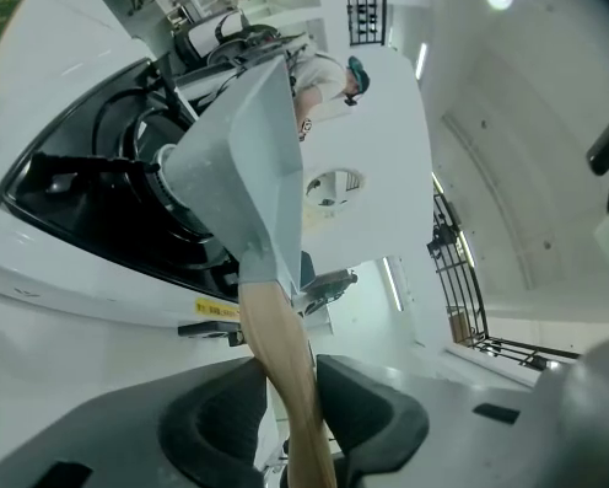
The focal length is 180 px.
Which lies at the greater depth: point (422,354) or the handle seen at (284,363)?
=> point (422,354)
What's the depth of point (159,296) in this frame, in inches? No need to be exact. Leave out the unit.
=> 4
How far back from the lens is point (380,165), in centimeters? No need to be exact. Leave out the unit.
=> 198
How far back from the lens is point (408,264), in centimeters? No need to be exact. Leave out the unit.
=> 346
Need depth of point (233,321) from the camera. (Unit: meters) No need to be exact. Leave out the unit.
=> 0.17
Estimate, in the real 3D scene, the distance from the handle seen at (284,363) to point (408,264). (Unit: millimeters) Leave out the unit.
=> 3977
